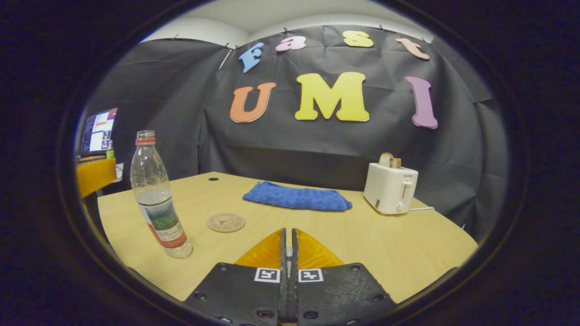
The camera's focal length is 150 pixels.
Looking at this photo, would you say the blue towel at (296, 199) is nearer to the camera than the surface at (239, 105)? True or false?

true

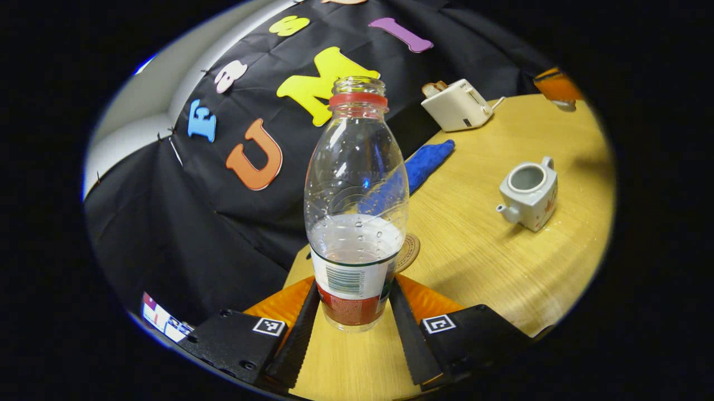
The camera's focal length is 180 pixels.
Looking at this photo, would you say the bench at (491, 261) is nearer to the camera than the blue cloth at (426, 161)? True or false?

true

